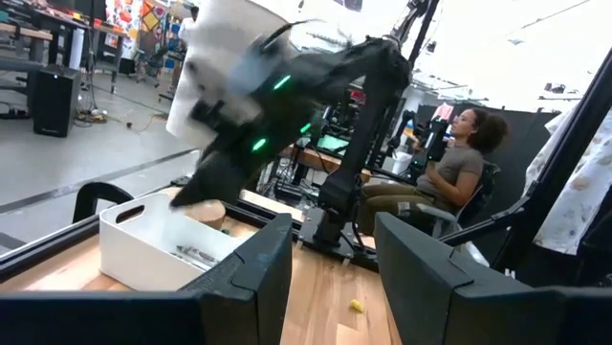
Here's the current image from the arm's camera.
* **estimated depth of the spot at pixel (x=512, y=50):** 420 centimeters
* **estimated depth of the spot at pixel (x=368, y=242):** 78 centimeters
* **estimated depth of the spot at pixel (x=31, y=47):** 316 centimeters
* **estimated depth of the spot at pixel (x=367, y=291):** 59 centimeters
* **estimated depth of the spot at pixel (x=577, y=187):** 204 centimeters
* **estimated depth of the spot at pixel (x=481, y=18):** 423 centimeters
